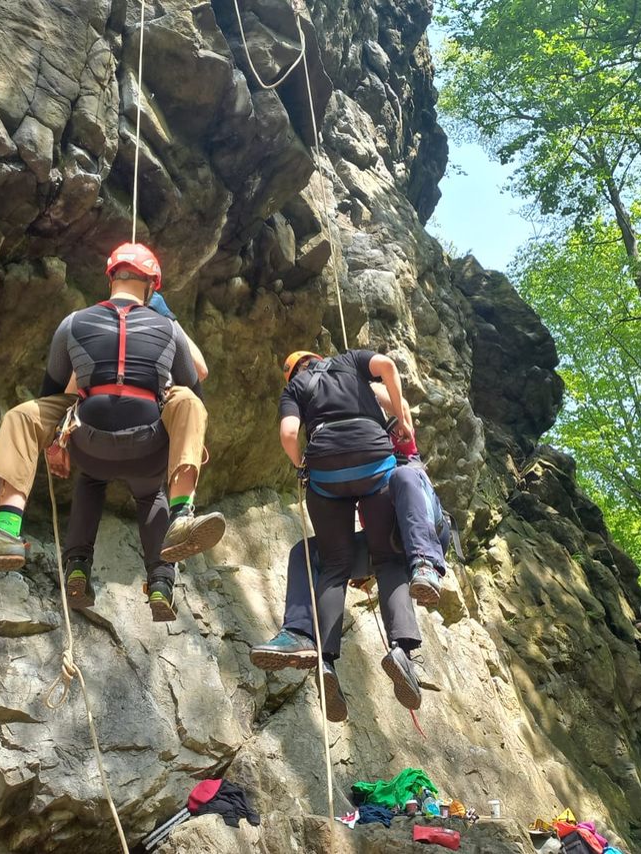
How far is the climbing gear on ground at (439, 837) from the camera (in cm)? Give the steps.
Edge pixels: (412, 830), (460, 841)
Physical span ~ 32.0 cm
Apparent span = sqrt((460 - 412)**2 + (841 - 830)**2) = 49 px
Focal length ~ 830 px
Depth = focal length * physical span / apparent span = 830 * 32.0 / 49 = 542.0 cm
